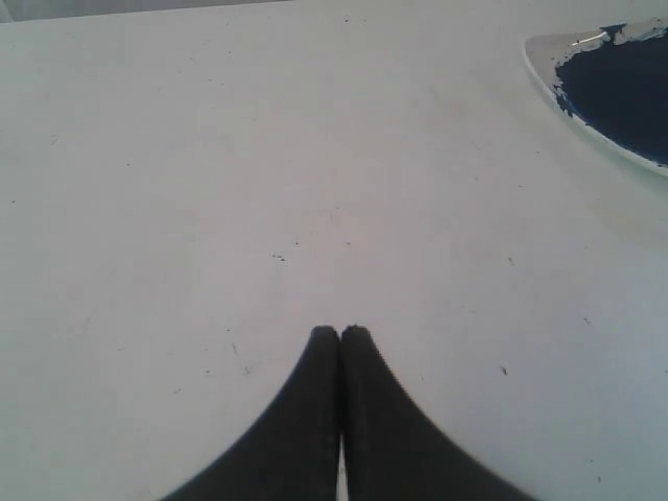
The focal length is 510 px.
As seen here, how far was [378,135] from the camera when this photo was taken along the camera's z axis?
1.303 feet

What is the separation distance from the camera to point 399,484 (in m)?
0.062

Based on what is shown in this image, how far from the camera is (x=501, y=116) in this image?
414 mm

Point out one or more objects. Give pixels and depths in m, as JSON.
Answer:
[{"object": "dish", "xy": [543, 78], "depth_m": 0.437}]

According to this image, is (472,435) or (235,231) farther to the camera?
(235,231)

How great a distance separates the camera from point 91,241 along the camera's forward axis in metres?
0.317

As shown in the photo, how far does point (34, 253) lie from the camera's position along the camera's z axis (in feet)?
1.021

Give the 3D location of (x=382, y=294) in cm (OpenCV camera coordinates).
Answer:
(2.7, 3.7, 28.1)

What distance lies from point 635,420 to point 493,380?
2.36 inches

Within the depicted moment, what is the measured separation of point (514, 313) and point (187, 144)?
0.857 ft

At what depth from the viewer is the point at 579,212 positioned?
32.9cm

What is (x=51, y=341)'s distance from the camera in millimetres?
264

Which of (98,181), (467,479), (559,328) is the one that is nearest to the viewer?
(467,479)

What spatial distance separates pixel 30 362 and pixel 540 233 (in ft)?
0.946

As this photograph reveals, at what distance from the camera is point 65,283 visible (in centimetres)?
29.3

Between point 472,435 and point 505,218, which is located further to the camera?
point 505,218

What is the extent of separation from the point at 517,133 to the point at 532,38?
0.444 feet

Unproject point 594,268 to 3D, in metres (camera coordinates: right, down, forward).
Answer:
(0.148, 0.024, 0.293)
